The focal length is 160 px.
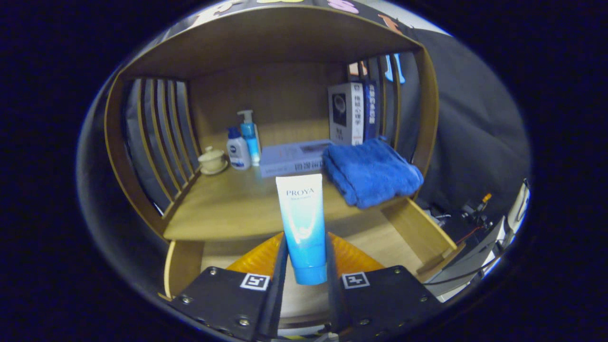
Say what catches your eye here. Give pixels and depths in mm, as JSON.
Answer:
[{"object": "upright blue-white tube", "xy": [302, 223], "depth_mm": 121}]

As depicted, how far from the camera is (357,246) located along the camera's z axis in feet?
0.980

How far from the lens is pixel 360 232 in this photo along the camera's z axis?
0.332m

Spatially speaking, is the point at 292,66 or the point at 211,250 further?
the point at 292,66

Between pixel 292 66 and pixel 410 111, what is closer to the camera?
pixel 292 66

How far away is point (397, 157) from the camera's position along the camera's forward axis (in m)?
0.292

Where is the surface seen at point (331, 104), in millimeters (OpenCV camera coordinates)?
(75, -265, 441)

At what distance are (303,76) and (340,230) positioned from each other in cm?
52.4

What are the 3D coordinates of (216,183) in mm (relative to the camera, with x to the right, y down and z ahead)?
(-237, 17, 358)

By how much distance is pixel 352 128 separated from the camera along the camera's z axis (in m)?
0.359

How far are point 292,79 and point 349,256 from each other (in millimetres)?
524

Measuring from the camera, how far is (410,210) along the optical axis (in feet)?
0.903

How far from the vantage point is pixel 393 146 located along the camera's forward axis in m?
0.323

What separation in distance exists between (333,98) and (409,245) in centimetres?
50.3

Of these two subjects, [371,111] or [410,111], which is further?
[410,111]

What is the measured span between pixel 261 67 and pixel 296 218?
0.505 m

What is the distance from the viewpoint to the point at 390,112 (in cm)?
30.4

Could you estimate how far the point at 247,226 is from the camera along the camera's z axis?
23.1cm
